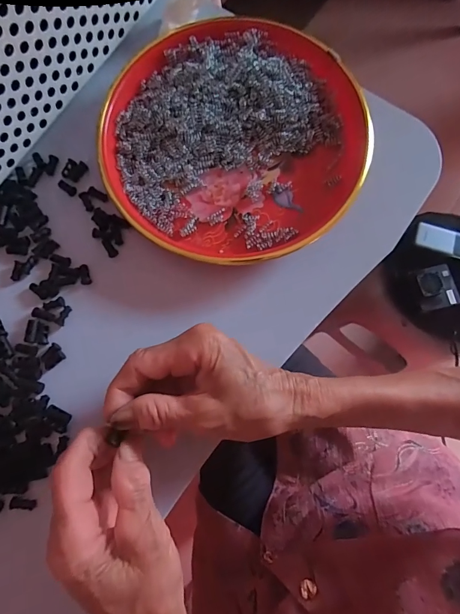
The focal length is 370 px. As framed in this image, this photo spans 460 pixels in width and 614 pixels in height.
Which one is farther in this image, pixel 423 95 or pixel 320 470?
pixel 423 95

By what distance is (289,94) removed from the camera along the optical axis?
1.037ft

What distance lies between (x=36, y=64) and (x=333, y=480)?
461 mm

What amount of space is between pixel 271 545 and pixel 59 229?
1.184ft

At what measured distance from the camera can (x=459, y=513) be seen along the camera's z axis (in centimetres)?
35.7

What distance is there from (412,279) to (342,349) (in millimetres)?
329

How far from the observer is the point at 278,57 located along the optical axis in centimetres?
32.1

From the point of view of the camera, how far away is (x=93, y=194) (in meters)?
0.322

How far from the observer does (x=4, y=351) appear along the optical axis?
11.51 inches

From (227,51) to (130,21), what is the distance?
3.86 inches

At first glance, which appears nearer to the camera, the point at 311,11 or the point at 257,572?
the point at 257,572

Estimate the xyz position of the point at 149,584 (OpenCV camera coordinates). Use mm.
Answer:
(-44, 150, 201)

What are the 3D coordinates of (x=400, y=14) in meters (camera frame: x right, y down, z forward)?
(0.633, -1.089, 1.378)

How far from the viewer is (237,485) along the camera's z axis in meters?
0.435

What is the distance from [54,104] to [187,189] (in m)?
0.139

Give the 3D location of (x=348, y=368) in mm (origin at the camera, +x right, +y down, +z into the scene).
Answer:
(311, 162, 976)

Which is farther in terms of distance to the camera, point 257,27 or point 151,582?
point 257,27

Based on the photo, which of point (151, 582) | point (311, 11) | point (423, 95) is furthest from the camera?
point (423, 95)

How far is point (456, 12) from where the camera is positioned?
1335 millimetres

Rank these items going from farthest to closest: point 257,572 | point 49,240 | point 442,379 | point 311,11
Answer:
point 311,11, point 257,572, point 49,240, point 442,379

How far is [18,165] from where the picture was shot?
0.327 metres

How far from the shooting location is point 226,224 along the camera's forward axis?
1.031 ft

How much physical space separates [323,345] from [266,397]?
0.804m
